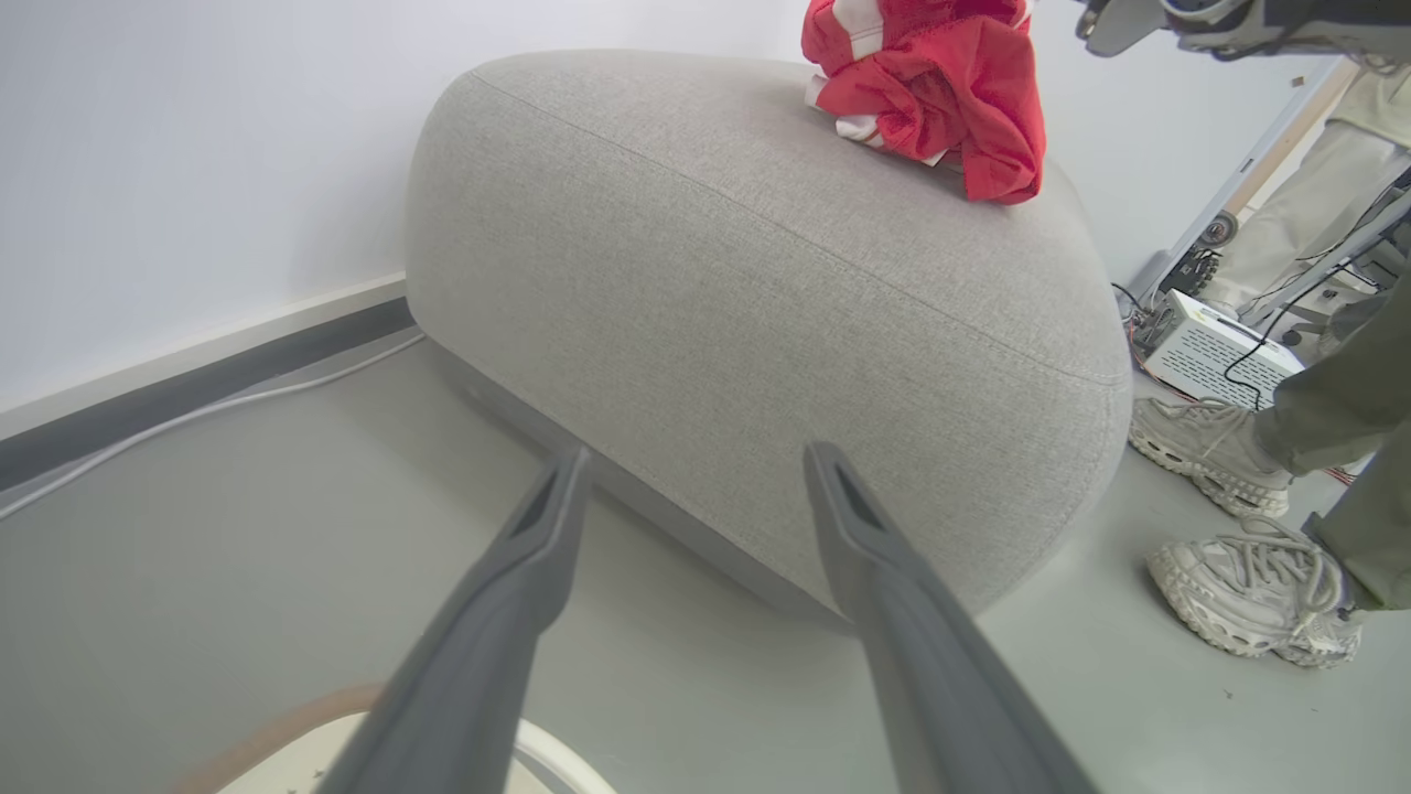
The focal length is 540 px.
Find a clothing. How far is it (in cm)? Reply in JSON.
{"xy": [928, 92], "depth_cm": 34.3}
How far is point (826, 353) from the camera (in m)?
0.316
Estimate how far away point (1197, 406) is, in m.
0.952
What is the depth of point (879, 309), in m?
0.307
